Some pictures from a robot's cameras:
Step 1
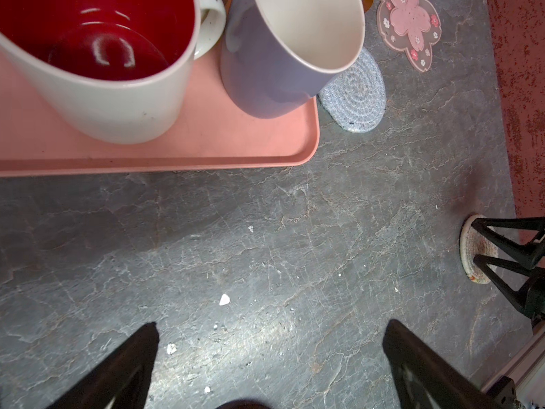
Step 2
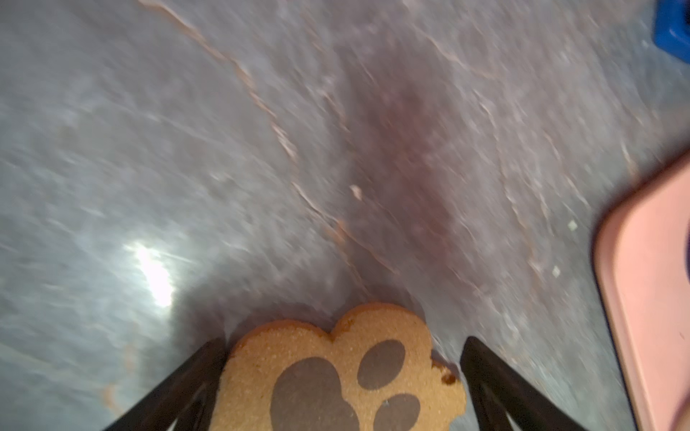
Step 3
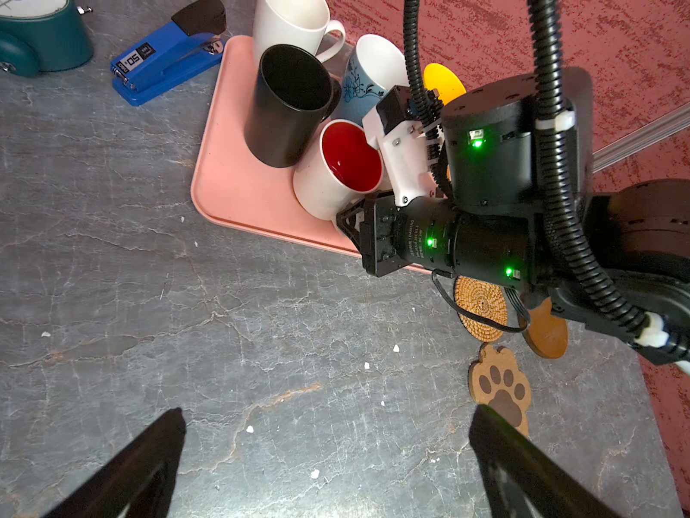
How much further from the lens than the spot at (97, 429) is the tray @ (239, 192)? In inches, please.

My estimate is 4.3 inches.

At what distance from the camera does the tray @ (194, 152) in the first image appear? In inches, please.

Approximately 7.3 inches.

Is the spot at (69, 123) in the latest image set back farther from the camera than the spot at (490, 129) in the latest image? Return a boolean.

True

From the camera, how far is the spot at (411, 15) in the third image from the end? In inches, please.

About 13.5 inches from the camera.

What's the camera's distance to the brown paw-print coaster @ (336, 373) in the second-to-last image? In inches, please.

It's 4.1 inches away.

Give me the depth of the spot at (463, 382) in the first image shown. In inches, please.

Somewhere near 2.5 inches.

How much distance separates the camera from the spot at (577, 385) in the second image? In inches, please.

6.3 inches or so.

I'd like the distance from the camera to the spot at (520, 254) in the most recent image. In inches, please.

That's 7.5 inches.

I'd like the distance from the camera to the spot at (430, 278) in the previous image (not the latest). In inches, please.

It's about 4.9 inches away.

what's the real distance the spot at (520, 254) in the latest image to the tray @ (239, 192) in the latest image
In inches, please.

Just about 11.3 inches.

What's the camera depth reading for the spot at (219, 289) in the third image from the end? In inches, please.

It's 7.5 inches away.

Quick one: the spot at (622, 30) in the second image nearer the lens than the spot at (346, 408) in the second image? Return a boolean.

False

